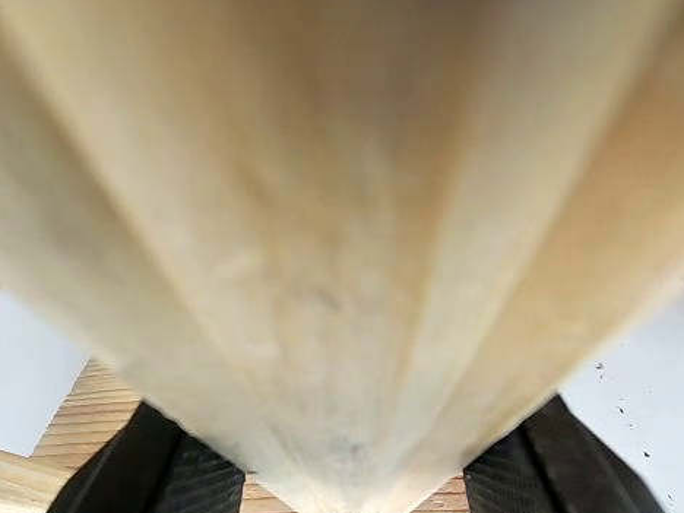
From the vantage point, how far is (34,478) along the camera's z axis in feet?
0.502

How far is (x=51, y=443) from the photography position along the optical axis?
18.0 centimetres

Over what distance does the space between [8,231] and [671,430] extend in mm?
262

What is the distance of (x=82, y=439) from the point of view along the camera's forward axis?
179 millimetres

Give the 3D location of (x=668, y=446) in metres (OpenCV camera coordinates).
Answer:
(0.152, 0.088, 0.198)

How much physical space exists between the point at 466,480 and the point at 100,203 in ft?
0.248

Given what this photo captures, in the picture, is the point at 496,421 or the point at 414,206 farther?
the point at 496,421

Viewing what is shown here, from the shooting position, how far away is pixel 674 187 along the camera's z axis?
41 millimetres

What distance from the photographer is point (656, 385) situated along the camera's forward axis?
22.3cm

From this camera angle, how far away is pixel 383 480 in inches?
2.74

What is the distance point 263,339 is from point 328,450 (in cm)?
2.4

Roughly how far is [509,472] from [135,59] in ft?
0.220

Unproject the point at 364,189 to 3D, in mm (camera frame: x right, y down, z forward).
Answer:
(2, -6, 40)

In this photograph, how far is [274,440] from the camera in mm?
63

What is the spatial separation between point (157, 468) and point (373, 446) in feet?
0.100

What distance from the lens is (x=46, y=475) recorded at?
15.7 centimetres

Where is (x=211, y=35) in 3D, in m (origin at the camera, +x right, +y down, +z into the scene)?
(-0.010, -0.016, 0.035)

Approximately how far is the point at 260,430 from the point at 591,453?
0.151ft

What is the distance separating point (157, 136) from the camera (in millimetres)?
39

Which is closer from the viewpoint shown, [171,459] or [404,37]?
[404,37]

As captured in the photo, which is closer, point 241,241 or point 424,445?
point 241,241
